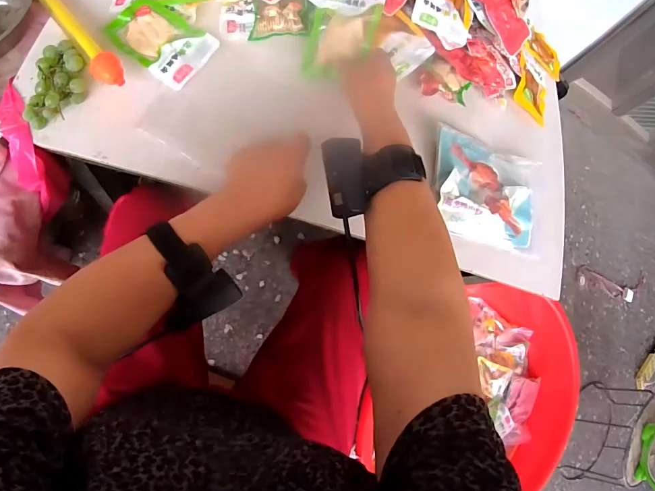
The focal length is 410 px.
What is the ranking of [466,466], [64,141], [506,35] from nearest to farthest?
[466,466]
[64,141]
[506,35]

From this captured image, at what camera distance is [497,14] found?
500 millimetres

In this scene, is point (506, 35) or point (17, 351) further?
point (506, 35)

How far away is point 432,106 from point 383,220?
24.6 cm

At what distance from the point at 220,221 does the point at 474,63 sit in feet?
1.37

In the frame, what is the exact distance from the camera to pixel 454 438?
223 millimetres

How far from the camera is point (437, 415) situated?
0.24m

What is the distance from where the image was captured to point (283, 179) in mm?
395

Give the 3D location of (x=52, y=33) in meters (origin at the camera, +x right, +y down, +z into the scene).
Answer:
(-0.334, -0.274, 0.386)

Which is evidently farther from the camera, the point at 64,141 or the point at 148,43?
the point at 148,43

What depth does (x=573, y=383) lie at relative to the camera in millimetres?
922

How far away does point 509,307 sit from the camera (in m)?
1.06

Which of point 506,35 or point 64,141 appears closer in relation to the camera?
point 64,141

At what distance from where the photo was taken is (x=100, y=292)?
26.4cm

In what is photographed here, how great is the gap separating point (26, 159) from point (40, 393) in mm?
311

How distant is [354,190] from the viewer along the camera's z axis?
36.4 centimetres

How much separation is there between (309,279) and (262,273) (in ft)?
1.37

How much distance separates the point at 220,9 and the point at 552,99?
1.855 feet

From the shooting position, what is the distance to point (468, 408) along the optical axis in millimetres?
244

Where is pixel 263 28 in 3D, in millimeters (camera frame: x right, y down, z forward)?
(-70, -273, 465)

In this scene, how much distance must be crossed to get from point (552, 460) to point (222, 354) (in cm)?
92.2

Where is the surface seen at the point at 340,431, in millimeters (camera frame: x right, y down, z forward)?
(24, 212, 442)

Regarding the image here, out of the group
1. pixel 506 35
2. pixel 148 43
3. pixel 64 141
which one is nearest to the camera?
pixel 64 141
